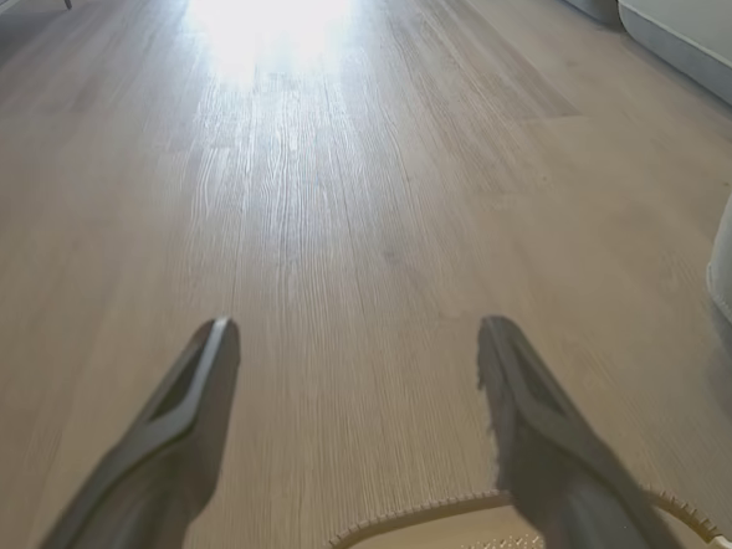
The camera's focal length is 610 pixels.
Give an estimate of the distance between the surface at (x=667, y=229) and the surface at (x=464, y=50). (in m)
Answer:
0.911
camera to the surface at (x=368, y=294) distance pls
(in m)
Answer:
0.850
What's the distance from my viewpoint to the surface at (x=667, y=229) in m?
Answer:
0.942
